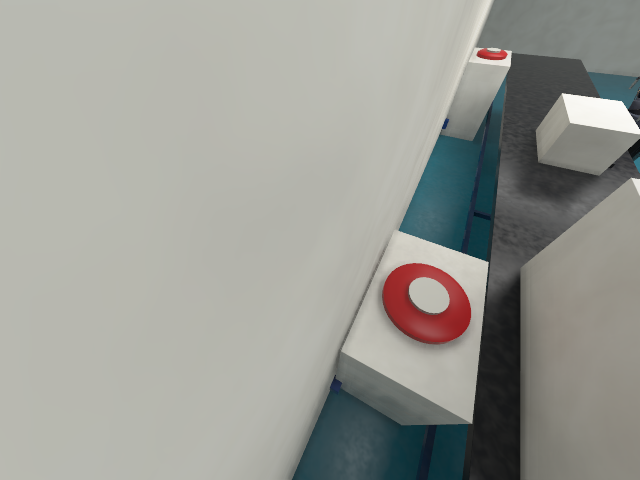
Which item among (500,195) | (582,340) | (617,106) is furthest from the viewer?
(617,106)

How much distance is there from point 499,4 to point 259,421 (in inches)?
356.30

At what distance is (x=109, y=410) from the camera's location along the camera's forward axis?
3.13 inches

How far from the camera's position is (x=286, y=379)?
303mm

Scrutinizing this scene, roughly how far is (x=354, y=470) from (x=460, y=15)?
6.979 feet

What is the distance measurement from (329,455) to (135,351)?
1.909 meters

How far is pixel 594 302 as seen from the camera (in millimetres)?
771

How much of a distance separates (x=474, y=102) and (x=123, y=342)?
4.552 m

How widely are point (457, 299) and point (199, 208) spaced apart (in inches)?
46.56

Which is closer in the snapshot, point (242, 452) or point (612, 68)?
point (242, 452)

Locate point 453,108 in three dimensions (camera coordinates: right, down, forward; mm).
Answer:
(2052, -2021, 3581)

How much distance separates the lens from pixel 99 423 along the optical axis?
0.078 m

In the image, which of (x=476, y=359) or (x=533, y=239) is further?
(x=533, y=239)

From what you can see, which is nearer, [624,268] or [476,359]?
[624,268]

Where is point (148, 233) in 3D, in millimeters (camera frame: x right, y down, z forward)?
(-51, -2, 69)

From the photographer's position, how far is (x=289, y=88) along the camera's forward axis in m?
0.102

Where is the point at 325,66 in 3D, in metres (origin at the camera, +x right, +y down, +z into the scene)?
(0.003, -0.090, 0.121)

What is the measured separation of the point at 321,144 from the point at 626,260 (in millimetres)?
1114

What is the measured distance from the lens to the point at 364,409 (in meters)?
1.603

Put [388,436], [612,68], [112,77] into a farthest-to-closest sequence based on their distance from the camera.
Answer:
[612,68], [388,436], [112,77]

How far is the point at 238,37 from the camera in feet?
0.238

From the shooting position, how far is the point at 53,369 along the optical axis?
6.0 centimetres

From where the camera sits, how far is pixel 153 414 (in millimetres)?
100
